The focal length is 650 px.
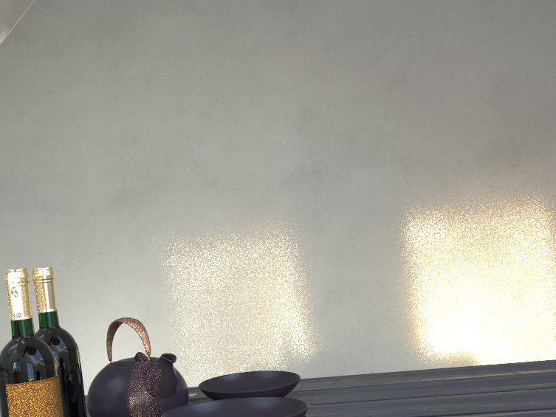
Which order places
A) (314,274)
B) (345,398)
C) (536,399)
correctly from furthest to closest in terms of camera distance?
1. (314,274)
2. (345,398)
3. (536,399)

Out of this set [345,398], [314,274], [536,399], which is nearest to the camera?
[536,399]

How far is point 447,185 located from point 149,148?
2.08 m

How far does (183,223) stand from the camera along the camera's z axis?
15.2 ft

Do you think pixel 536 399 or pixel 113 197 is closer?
pixel 536 399

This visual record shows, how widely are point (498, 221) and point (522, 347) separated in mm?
852

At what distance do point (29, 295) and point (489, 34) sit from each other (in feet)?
14.3

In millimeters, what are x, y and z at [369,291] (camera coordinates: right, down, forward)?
(617, 580, 4582)

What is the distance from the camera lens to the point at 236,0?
4729 millimetres

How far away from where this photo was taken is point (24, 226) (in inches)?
183

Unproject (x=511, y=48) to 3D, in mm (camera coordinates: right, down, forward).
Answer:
(1539, -1057, 4676)

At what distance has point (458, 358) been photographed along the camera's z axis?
4546mm

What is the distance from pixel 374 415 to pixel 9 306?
28.4 inches

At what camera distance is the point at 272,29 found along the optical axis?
4.71 meters

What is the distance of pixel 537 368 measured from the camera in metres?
1.58

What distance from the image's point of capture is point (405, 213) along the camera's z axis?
4.61 metres

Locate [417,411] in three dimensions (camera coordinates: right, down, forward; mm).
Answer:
(259, 388, 1264)

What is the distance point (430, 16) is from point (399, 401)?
3830 mm

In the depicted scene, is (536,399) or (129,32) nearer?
(536,399)

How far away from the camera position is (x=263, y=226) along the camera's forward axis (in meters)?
4.62

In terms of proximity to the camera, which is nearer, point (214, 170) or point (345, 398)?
point (345, 398)

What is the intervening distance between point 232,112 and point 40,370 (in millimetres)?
3915

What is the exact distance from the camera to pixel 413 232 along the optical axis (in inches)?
181
